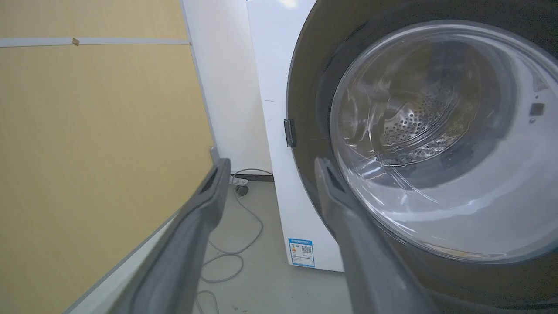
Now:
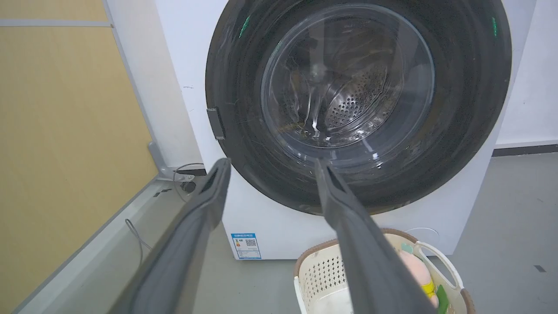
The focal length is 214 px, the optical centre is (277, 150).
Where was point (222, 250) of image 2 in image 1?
[274, 254]
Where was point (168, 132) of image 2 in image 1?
[228, 139]
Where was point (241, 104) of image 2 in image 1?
[314, 116]
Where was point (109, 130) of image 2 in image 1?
[181, 134]
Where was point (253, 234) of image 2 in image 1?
[310, 242]
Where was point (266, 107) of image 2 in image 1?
[335, 120]
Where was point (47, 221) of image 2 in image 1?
[129, 209]
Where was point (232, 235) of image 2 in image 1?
[289, 240]
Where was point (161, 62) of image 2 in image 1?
[228, 76]
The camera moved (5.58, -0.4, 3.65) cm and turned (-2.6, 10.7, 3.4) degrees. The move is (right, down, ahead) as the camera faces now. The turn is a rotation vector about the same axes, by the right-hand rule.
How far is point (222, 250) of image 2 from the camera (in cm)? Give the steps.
Match in image 1: (274, 254)
Lens distortion: small
Corrected for the turn = (274, 254) rotated by (2.6, -10.7, -3.4) degrees = (240, 245)
Shift in x = 240 − 222 = 18 px
Pixels from centre = 240 − 277 = -37 px
Depth = (focal length × move right − pixels from centre × move ahead) / shift = (214 × 5.58 − (-37) × 3.65) / 18 = (1194.12 − (-135.05)) / 18 = 1329.17 / 18 = 73.8 cm
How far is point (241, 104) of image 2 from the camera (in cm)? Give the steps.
Match in image 1: (314, 116)
Lens distortion: small
Corrected for the turn = (314, 116) rotated by (2.6, -10.7, -3.4) degrees = (271, 106)
Shift in x = 271 − 241 = 30 px
Pixels from centre = 271 − 277 = -6 px
Depth = (focal length × move right − pixels from centre × move ahead) / shift = (214 × 5.58 − (-6) × 3.65) / 30 = (1194.12 − (-21.9)) / 30 = 1216.02 / 30 = 40.5 cm
